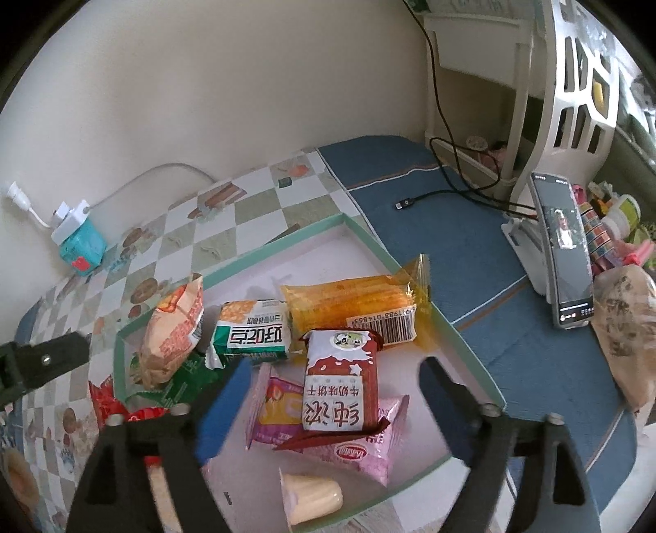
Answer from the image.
Ranking the pink pack at column 361, row 447 and the stand at column 531, row 258 by depth, the farther comes out as the stand.
In this image, the depth of the red-brown milk biscuit pack at column 340, row 381 is roughly 130 mm.
The distance of the spot at column 398, row 369 from the green-white pack at column 250, row 333 is about 117 mm.
As for the orange wafer pack at column 353, row 304 and the shallow teal-rimmed tray at column 374, row 250, the farther away is the shallow teal-rimmed tray.
The green-white pack at column 250, row 333 is at a depth of 183 mm.
The spot at column 401, row 238 appears at a camera distance of 266 mm.
For the spot at column 468, row 250 versus the spot at column 294, row 81, the deeper object is the spot at column 294, row 81.
The pink pack at column 361, row 447 and the shallow teal-rimmed tray at column 374, row 250 are 168 mm apart.
